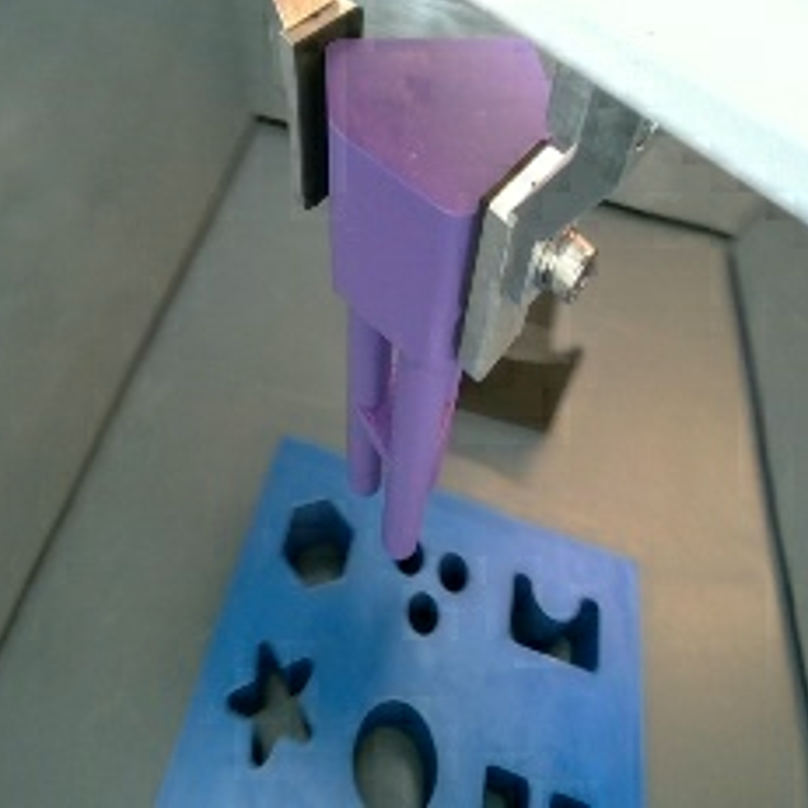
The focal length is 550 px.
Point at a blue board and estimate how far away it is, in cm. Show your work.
Pixel: (508, 655)
Opposite edges: (218, 624), (638, 624)
Apparent size = 638 - 218 = 420 px
Real size ≈ 23.7 cm
Distance = focal length · real size / apparent size = 550 · 23.7 / 420 = 31.0 cm
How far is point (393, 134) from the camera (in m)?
0.141
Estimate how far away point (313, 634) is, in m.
0.300
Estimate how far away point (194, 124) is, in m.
0.522
